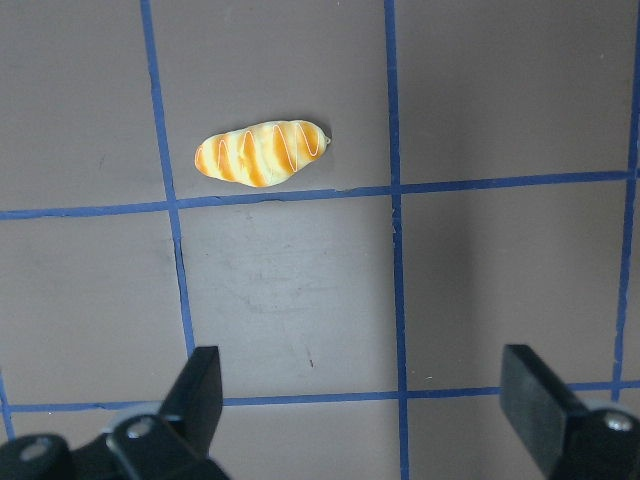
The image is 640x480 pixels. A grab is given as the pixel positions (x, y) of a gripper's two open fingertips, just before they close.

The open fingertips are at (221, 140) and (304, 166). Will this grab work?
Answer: No

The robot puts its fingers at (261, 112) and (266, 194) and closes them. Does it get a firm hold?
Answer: Yes

